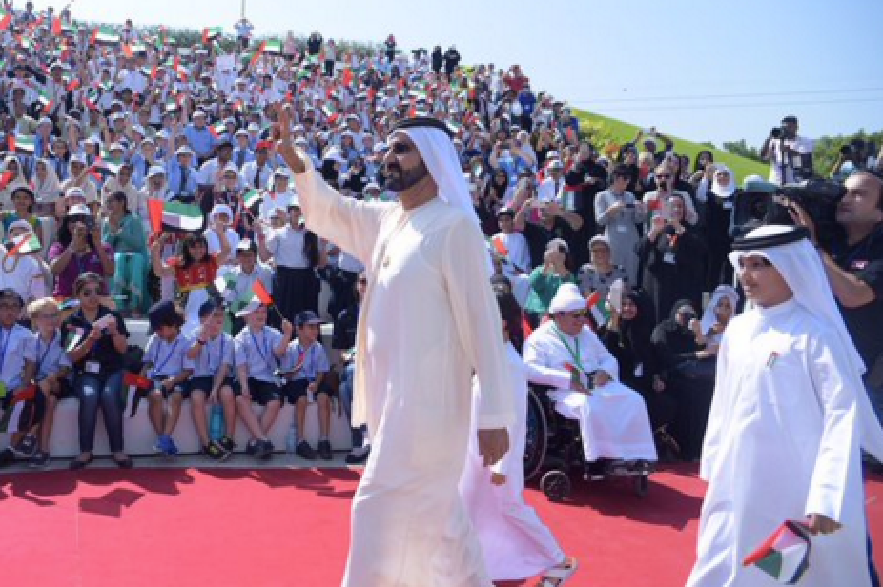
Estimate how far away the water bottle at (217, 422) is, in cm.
778.1
